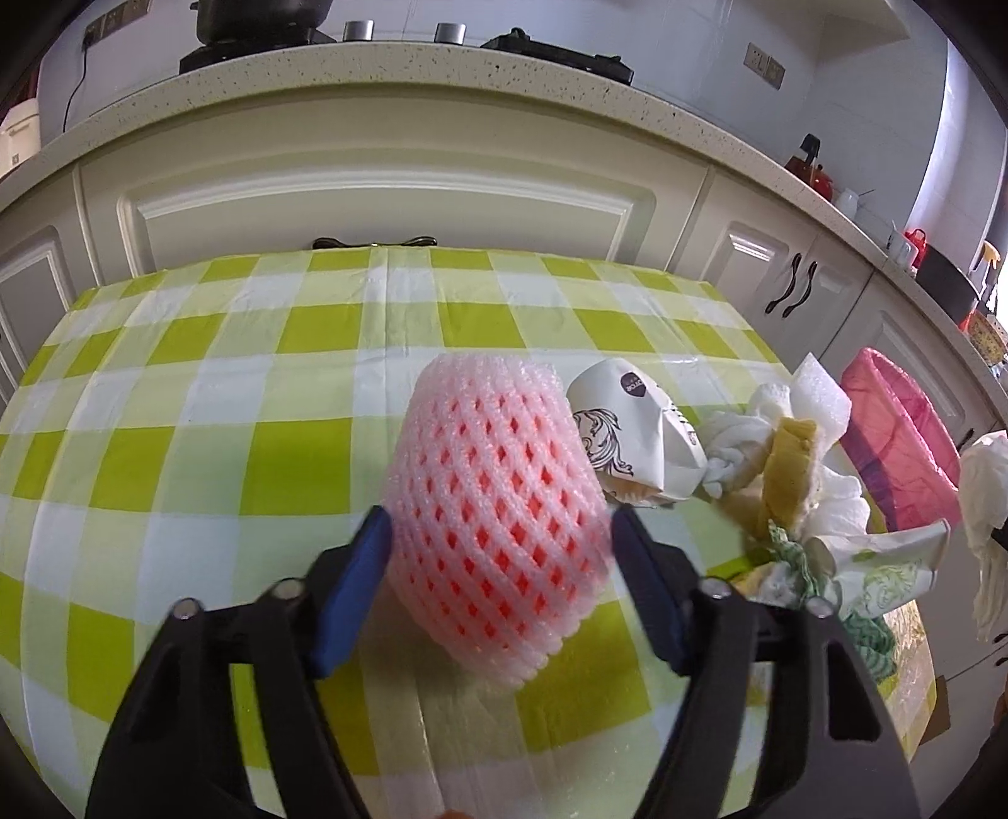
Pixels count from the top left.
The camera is 16.1 cm above the work surface.
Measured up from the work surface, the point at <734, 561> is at 0.0 cm.
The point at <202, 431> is 0.0 cm above the work surface.
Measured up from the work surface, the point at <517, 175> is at 7.7 cm.
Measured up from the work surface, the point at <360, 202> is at 3.8 cm.
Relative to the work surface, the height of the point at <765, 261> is 5.1 cm.
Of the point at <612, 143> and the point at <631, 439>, the point at <612, 143> is higher.
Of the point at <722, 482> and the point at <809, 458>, the point at <809, 458> is higher.
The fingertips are 4.3 cm off the work surface.
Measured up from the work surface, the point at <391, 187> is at 5.5 cm.
